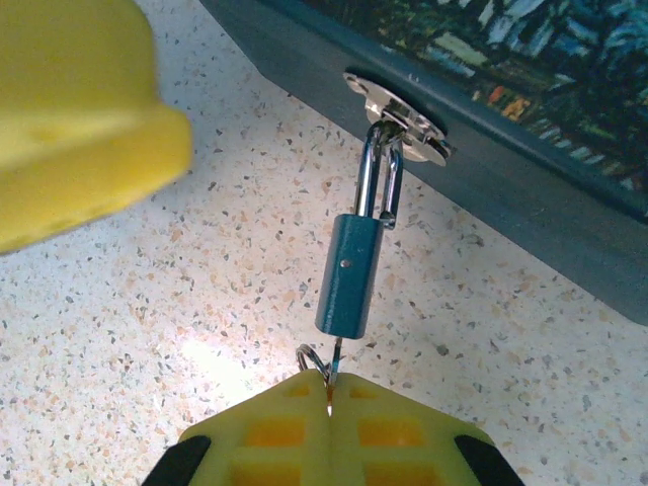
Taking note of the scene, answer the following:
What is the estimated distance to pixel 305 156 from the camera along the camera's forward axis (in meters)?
0.146

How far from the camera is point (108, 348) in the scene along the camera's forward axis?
0.162m

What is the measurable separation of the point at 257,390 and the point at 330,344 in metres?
0.032

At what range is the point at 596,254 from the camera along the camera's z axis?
79 millimetres

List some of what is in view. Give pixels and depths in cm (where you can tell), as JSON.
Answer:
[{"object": "counter", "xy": [182, 263], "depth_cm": 15.6}, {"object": "padlock", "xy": [350, 273], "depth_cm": 8.0}, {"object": "key", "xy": [333, 356]}]

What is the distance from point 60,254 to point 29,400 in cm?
6.4

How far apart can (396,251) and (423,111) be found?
0.069m

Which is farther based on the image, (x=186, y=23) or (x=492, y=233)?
(x=186, y=23)

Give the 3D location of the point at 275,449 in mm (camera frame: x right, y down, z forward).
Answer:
(-8, 31, 61)

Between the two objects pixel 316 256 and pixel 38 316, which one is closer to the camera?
pixel 316 256

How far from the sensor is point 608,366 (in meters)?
0.114

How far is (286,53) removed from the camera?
97 mm

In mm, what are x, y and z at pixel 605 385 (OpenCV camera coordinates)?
(81, 40, 113)

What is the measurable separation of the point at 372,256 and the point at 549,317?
0.072 meters

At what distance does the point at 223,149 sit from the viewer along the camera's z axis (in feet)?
0.514

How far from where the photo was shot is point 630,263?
0.072m

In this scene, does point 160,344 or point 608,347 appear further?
point 160,344

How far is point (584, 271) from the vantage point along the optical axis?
99mm
